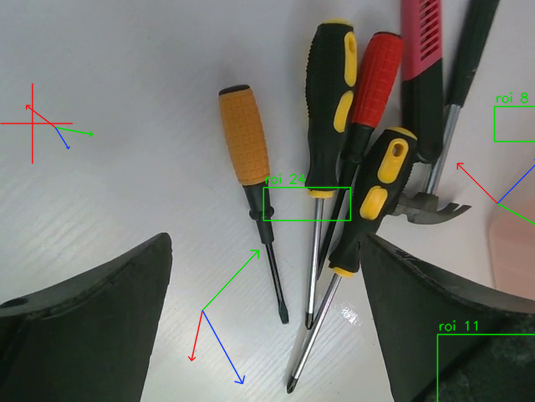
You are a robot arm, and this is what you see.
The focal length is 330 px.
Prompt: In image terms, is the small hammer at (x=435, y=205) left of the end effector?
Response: No.

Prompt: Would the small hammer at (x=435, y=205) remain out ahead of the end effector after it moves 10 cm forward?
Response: No.

